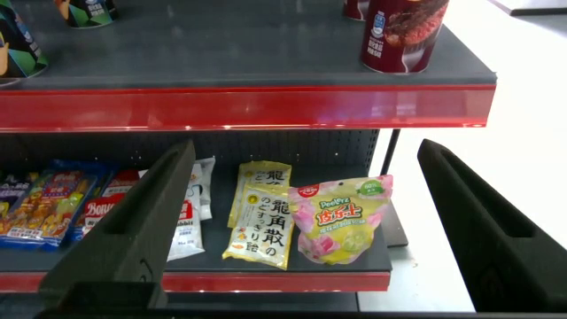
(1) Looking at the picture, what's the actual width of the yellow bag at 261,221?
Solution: 12 cm
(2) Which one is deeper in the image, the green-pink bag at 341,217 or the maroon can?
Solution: The green-pink bag
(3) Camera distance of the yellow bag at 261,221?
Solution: 64 cm
